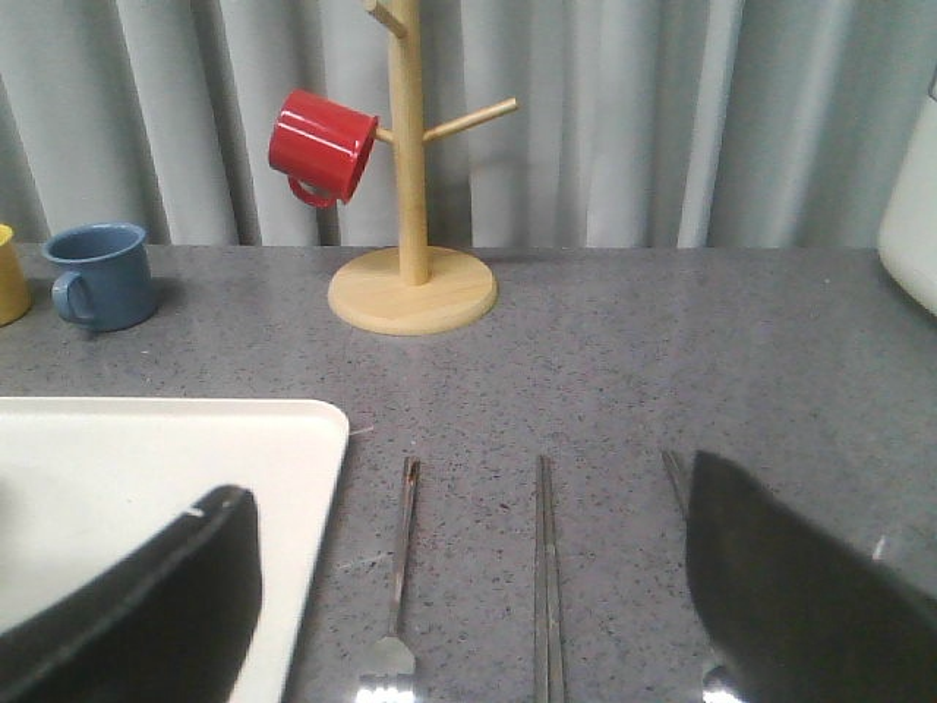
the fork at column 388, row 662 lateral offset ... Left: 1.5 inches.
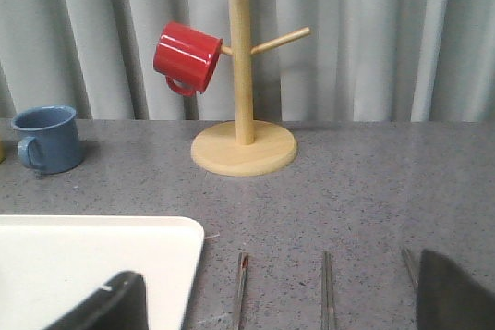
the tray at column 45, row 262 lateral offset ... Left: 9.0 inches.
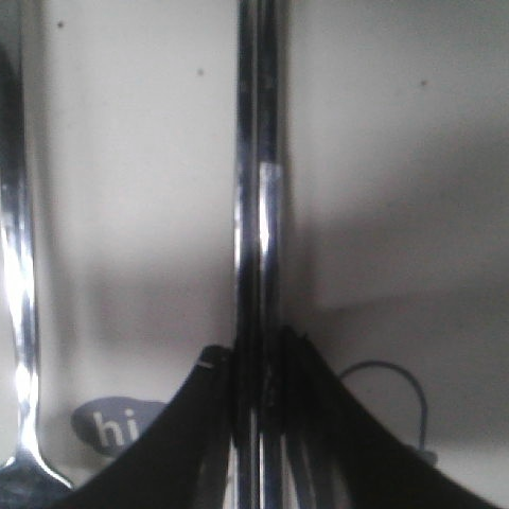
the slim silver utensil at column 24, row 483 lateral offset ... Left: 2.2 inches.
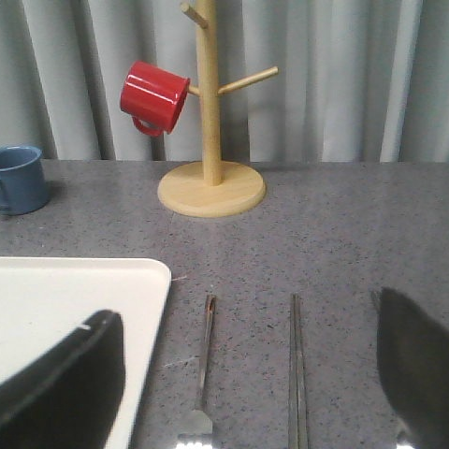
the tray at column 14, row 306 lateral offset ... Left: 8.9 inches.
